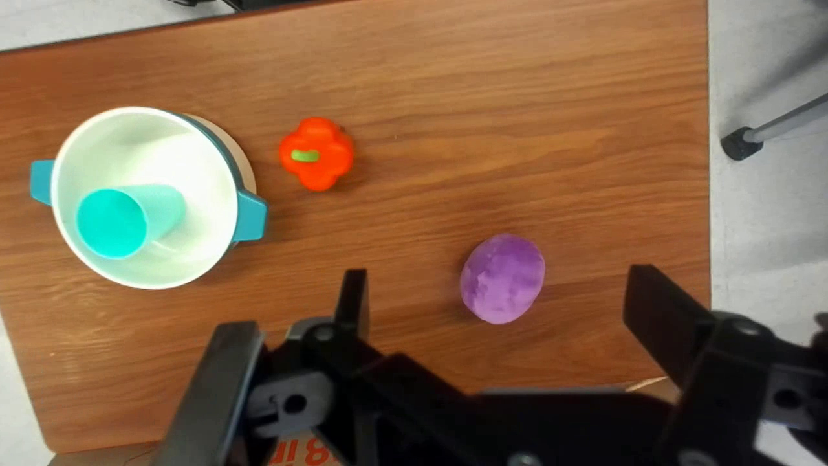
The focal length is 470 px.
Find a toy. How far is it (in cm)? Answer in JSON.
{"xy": [503, 278], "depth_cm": 34.9}
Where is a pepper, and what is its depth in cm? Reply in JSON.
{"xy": [317, 155], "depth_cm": 31.5}
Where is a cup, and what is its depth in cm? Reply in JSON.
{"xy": [130, 219], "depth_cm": 31.7}
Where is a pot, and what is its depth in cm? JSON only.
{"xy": [195, 155], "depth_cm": 36.8}
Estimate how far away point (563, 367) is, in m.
0.421
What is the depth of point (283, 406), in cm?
10.3
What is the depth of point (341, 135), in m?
0.335
